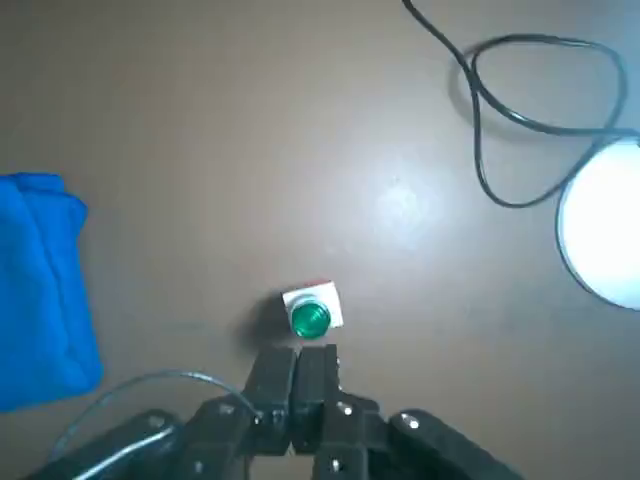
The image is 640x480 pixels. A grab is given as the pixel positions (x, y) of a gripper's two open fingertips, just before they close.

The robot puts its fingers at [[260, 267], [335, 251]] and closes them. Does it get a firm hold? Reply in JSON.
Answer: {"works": false, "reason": "misses"}

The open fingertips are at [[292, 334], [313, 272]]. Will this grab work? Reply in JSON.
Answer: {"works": true}

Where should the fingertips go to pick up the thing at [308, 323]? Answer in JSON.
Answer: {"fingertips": [[311, 270], [316, 342]]}

